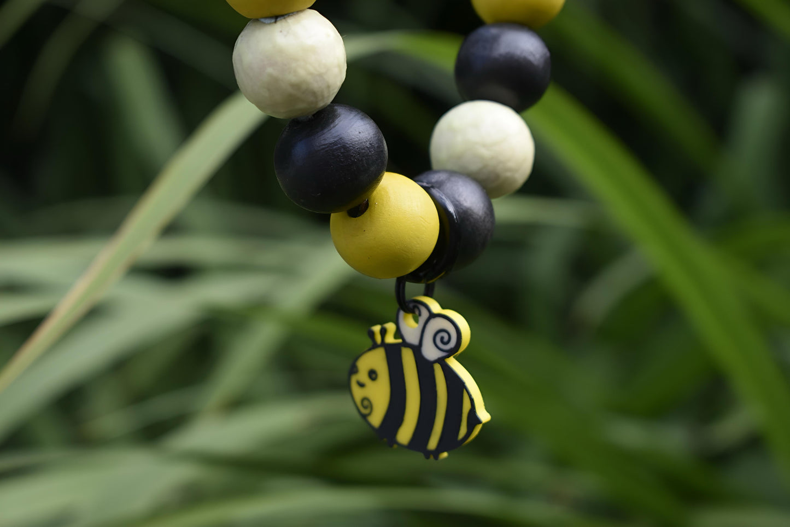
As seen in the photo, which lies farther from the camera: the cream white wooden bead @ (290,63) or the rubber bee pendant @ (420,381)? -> The rubber bee pendant lies farther out.
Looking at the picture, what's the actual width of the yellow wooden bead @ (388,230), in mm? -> 17 mm wide.
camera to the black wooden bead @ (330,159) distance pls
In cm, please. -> The depth is 16.7 cm.
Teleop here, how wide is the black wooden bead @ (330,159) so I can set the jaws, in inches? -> It's about 0.7 in across.
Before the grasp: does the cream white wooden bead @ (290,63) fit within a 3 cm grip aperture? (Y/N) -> Y
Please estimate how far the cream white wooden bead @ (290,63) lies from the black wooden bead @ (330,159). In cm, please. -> About 1.6 cm, straight-line.
